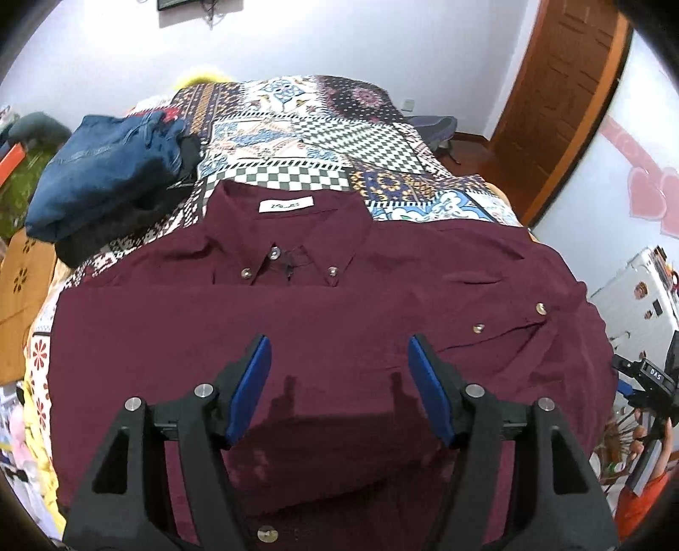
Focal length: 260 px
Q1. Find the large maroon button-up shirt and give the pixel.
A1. (x=339, y=321)

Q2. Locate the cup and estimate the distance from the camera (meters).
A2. Can't see any cup

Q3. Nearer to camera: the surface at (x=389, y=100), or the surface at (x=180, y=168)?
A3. The surface at (x=180, y=168)

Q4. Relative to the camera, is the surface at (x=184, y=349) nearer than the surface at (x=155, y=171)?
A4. Yes

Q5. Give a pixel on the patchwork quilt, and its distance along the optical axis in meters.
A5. (x=322, y=140), 0.423 m

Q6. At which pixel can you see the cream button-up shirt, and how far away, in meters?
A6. Not in this picture

